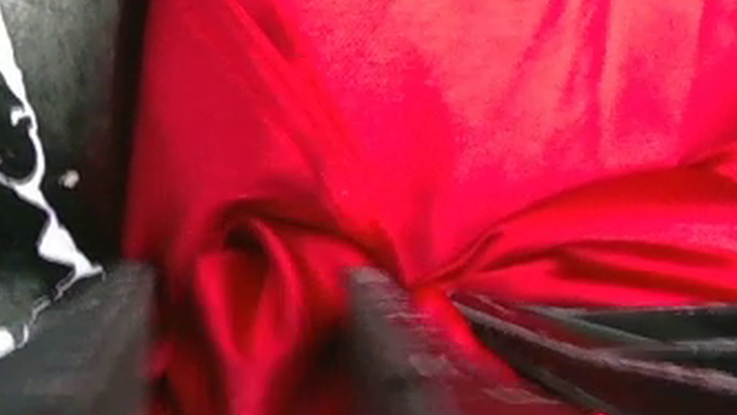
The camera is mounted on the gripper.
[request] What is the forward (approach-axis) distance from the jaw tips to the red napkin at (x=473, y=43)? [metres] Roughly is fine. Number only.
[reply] 0.06
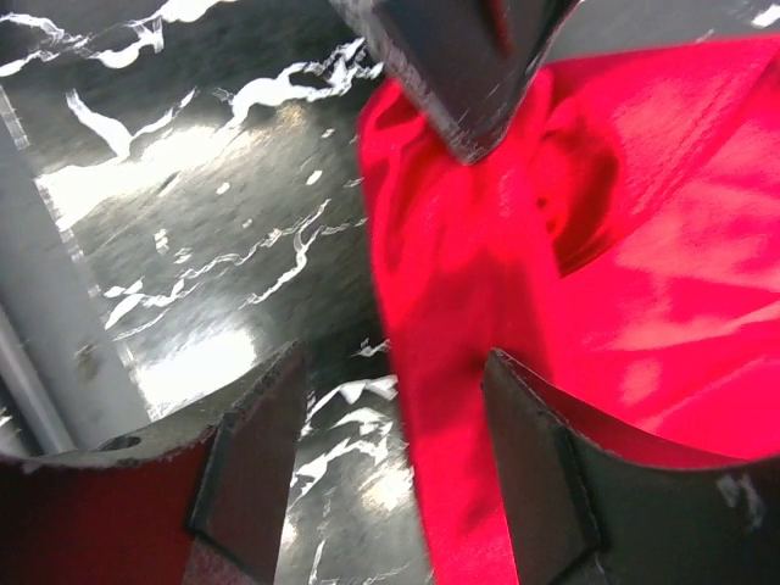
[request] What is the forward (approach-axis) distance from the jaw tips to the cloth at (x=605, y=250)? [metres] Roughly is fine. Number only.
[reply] 0.04
